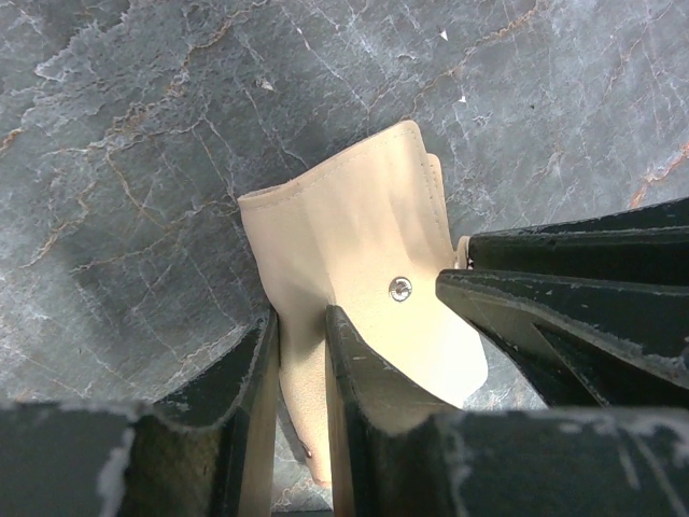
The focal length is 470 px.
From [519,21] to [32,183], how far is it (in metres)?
0.182

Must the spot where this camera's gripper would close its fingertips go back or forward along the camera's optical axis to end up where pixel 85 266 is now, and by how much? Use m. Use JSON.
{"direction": "back", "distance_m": 0.026}

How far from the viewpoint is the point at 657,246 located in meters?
0.098

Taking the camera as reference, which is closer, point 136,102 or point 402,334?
point 136,102

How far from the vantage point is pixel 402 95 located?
0.544 ft

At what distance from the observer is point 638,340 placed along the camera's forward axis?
0.270 feet

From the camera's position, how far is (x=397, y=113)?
0.544 ft

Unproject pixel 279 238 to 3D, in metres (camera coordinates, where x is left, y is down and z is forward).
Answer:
(0.019, -0.006, 0.131)

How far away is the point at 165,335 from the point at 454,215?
116 millimetres

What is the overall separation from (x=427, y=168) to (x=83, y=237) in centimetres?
10.9

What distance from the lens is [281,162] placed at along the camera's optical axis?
0.481ft

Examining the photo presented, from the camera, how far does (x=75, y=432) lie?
31 millimetres

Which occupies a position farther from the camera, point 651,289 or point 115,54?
point 115,54

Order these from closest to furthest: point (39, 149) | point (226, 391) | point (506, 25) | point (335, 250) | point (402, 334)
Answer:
point (226, 391)
point (39, 149)
point (335, 250)
point (402, 334)
point (506, 25)

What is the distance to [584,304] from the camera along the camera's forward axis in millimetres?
96

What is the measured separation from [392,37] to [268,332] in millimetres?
109

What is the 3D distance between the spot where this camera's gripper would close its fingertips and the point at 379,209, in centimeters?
4.3

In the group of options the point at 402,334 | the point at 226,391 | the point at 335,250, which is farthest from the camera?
the point at 402,334

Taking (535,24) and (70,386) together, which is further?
(535,24)

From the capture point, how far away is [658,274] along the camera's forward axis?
101 mm

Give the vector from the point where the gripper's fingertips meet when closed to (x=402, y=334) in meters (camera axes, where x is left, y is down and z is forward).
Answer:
(-0.034, 0.007, 0.016)

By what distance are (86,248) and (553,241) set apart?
0.122 meters

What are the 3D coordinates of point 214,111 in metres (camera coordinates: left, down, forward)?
(0.038, -0.043, 0.134)

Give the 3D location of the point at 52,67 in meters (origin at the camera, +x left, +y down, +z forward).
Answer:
(0.074, -0.049, 0.112)

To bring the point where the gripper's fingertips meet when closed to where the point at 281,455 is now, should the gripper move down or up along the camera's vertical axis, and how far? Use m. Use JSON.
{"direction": "down", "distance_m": 0.050}

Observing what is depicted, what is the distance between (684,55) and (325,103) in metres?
0.207

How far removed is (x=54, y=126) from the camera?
0.114 meters
